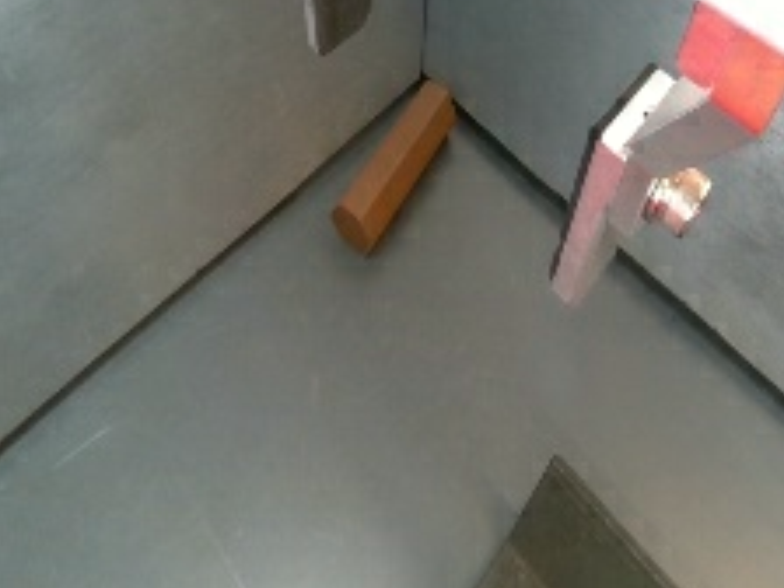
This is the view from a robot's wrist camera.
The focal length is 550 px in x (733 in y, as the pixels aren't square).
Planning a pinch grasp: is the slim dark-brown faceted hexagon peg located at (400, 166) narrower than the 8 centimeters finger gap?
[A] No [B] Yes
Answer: [B] Yes
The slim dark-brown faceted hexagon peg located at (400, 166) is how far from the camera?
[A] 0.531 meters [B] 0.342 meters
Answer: [B] 0.342 meters
